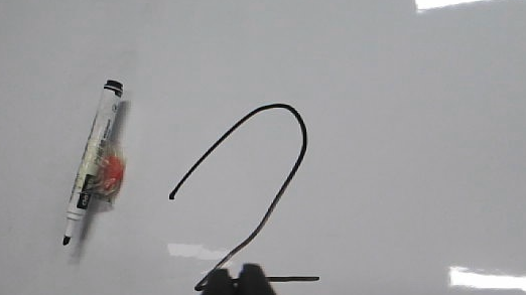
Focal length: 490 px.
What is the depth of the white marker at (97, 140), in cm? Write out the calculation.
Real size: about 13.6 cm
Opposite edges: (66, 243), (116, 82)
Apparent size = sqrt((116 - 66)^2 + (243 - 82)^2) = 169 px
Distance = focal length * real size / apparent size = 490 * 13.6 / 169 = 39.4 cm
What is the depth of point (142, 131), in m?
0.408
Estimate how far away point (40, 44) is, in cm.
49.3
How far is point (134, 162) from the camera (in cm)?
40.4
